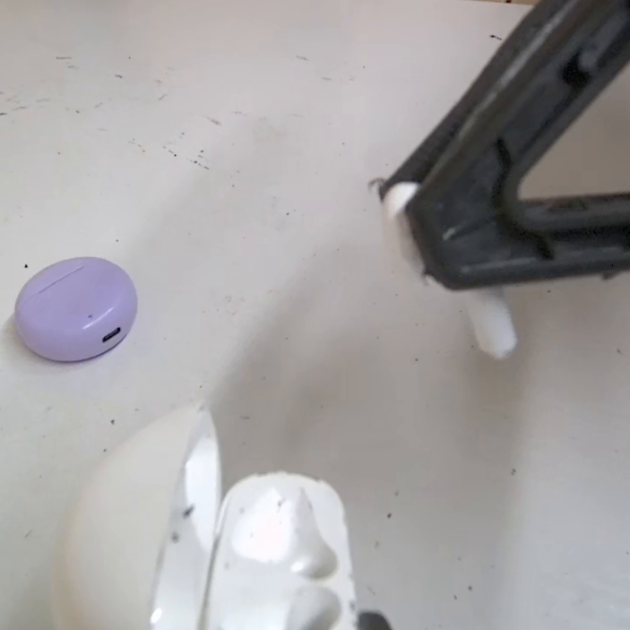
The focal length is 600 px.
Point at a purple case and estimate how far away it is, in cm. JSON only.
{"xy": [75, 309], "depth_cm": 24.3}
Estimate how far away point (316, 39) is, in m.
0.495
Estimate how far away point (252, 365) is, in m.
0.242
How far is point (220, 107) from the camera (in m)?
0.412
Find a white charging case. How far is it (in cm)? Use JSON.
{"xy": [206, 611], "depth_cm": 7.3}
